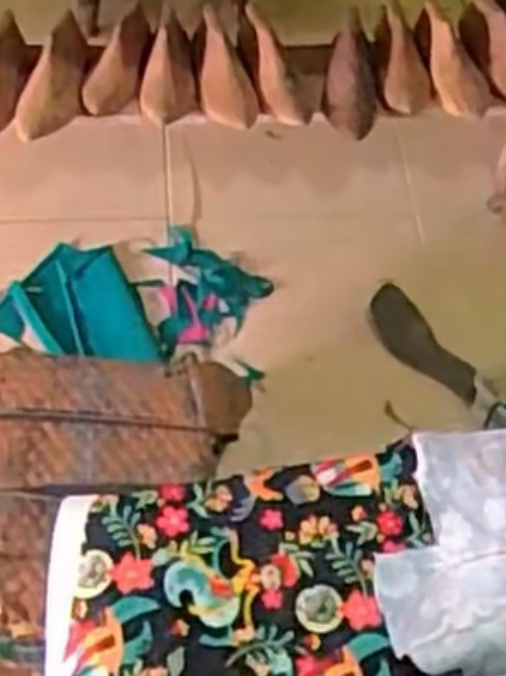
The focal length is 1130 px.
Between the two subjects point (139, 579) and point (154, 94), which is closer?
point (139, 579)

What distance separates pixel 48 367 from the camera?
1312 millimetres

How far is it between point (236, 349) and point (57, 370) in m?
0.449

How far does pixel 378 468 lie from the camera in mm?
702

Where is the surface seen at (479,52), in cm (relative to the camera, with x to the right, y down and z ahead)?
(35.3, -44.5, 172.2)

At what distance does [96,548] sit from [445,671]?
209 mm

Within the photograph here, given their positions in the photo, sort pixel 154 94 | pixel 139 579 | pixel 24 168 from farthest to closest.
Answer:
pixel 24 168 > pixel 154 94 > pixel 139 579

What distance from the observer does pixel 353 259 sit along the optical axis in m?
1.809

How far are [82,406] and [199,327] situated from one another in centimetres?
47.7

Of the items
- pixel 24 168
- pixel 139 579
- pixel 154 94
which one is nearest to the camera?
pixel 139 579

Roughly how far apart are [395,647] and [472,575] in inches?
2.58

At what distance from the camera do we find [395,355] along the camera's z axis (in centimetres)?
169.4

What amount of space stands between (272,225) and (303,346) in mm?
250

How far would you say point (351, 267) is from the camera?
70.89 inches

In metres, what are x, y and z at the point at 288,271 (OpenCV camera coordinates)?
(0.057, -0.108, 1.802)

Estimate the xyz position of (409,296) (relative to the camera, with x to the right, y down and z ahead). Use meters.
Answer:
(0.245, -0.065, 1.750)

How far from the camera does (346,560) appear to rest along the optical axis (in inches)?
26.29

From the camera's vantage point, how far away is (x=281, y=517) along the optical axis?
68.2 cm

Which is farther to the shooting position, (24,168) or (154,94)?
(24,168)

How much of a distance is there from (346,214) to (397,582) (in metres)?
1.248

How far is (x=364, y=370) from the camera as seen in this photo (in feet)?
5.489

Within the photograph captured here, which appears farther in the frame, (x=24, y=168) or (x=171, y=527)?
(x=24, y=168)

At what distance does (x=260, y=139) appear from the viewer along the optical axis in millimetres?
1911
